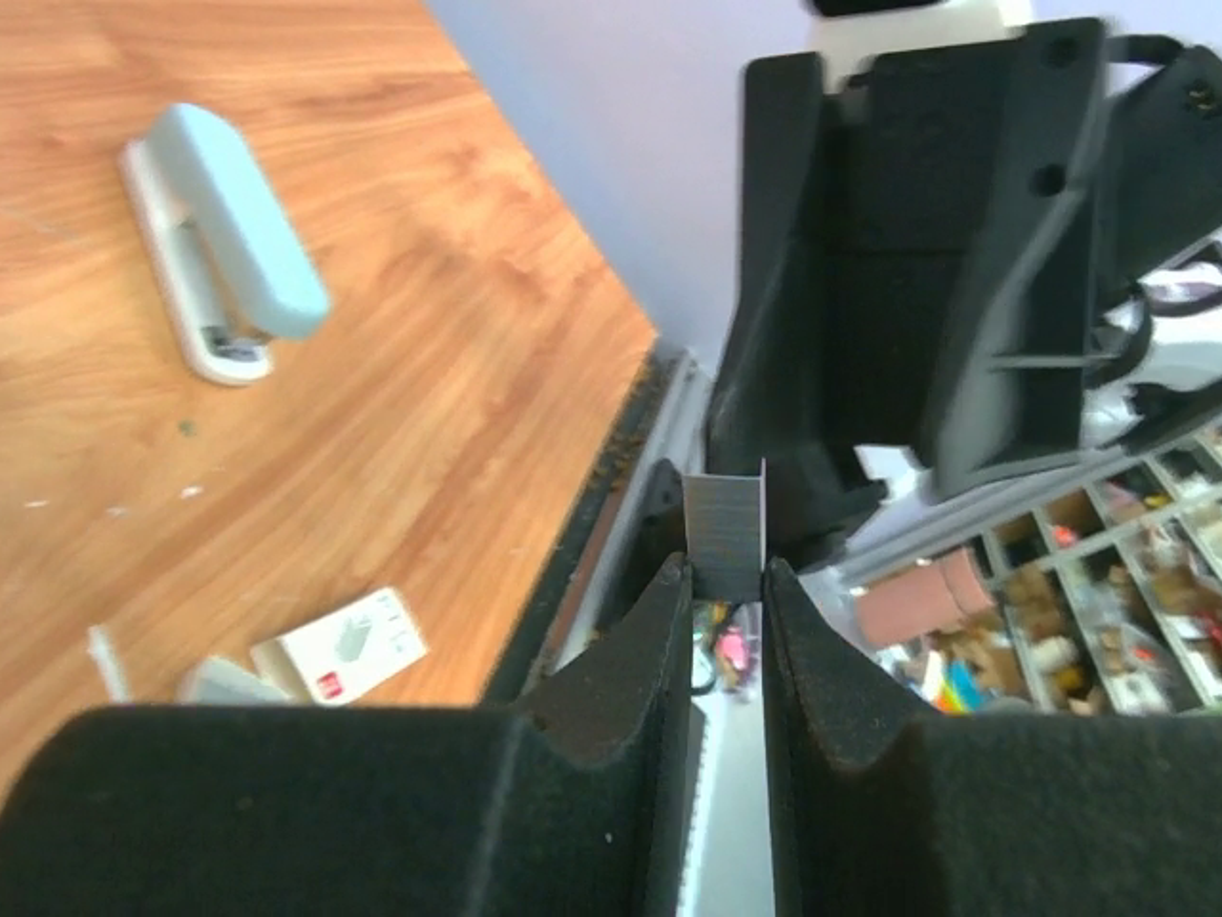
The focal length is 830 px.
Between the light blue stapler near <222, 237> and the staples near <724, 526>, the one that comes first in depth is the staples.
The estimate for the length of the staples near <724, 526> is 21 mm.
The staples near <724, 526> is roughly 13 mm across.
